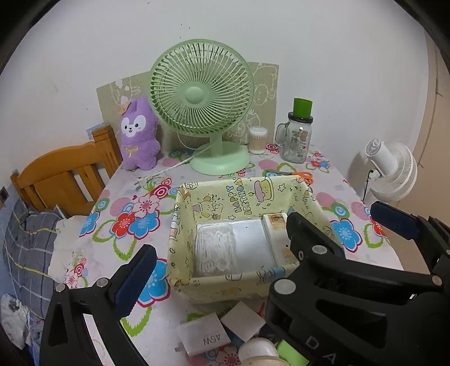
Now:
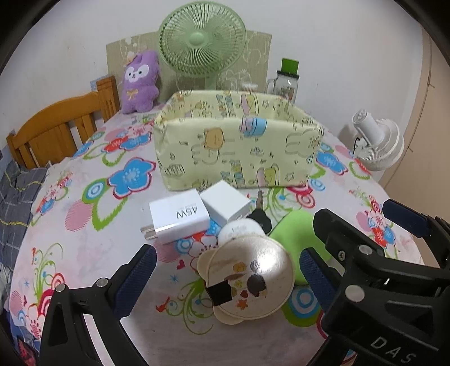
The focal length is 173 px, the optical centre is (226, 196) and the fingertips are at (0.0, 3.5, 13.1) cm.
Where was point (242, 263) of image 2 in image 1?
out of view
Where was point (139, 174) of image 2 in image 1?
[156, 280]
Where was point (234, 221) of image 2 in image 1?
[251, 342]
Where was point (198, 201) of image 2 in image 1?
[220, 328]
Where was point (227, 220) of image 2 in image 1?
[245, 342]
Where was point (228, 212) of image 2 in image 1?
[246, 338]
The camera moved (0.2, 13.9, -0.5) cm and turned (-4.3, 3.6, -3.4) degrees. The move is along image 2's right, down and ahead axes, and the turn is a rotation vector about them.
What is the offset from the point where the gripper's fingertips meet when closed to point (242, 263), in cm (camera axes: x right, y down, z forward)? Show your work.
Same point in image 1: out of view, so can't triangulate
Estimated depth ≈ 13.3 cm
Right of the camera ≈ 1.3 cm
Down from the camera ≈ 5.5 cm
From the fingertips = (right, down, depth) - fingertips = (1.3, 5.5, 13.3) - (0.0, 3.5, 13.1) = (1.3, 2.0, 0.2) cm
Would closing now pinch that exact spot? no
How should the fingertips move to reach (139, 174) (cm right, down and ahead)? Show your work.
Same point in image 1: (156, 280)
Lens distortion: too large to triangulate
Estimated depth ≈ 24.5 cm
Right of the camera ≈ -13.6 cm
Down from the camera ≈ -3.4 cm
From the fingertips = (right, down, depth) - fingertips = (-13.6, -3.4, 24.5) - (0.0, 3.5, 13.1) = (-13.6, -6.9, 11.4) cm
Would closing now pinch that exact spot? no
